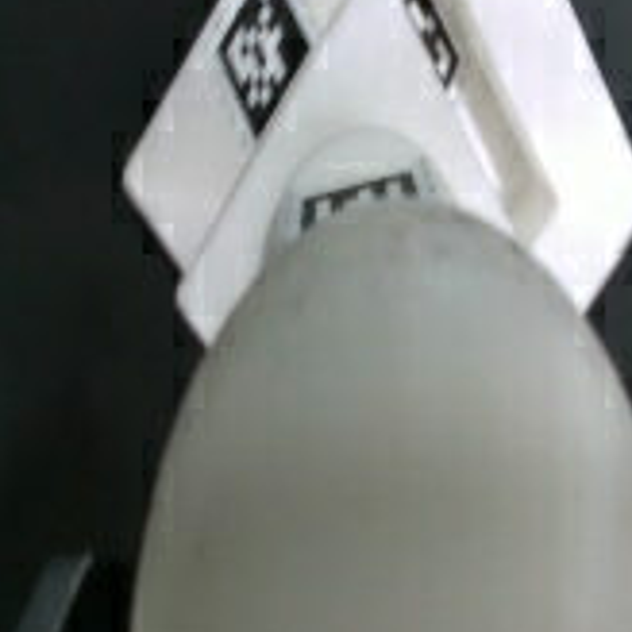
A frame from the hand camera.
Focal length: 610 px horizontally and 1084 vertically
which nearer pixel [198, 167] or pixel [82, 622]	pixel [82, 622]
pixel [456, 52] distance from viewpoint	0.17 m
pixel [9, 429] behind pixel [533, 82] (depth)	0.04 m
